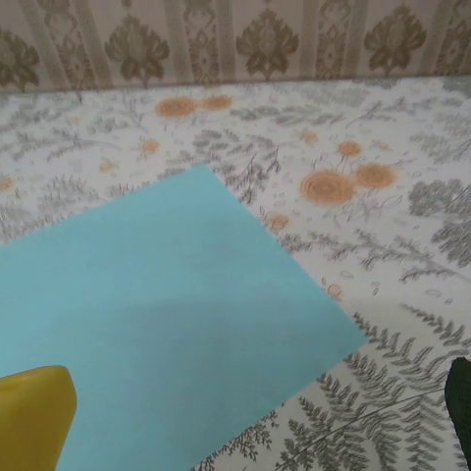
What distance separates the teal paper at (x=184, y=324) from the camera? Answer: 21.8 cm.
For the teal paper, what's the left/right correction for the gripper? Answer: Left 4.2 cm.
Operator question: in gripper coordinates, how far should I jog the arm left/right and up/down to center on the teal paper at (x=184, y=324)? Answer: Left 4.2 cm, then down 6.6 cm.
